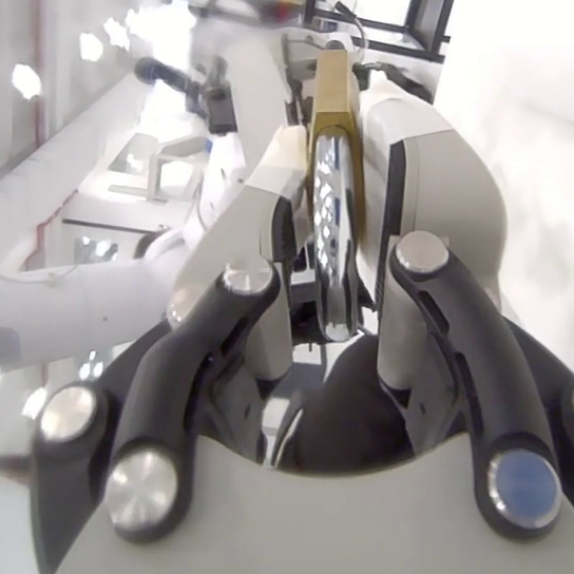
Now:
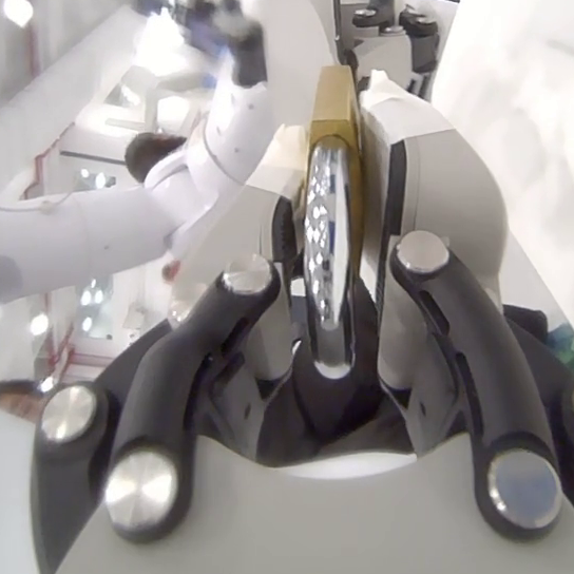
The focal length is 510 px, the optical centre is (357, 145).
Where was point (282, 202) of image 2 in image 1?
on the gripper
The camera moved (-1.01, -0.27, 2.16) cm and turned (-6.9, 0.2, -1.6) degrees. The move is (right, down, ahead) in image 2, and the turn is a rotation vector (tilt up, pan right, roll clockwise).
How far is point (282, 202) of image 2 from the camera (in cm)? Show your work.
In image 1: it moves with the camera, so can't triangulate
Depth by eye ~ 10.4 cm
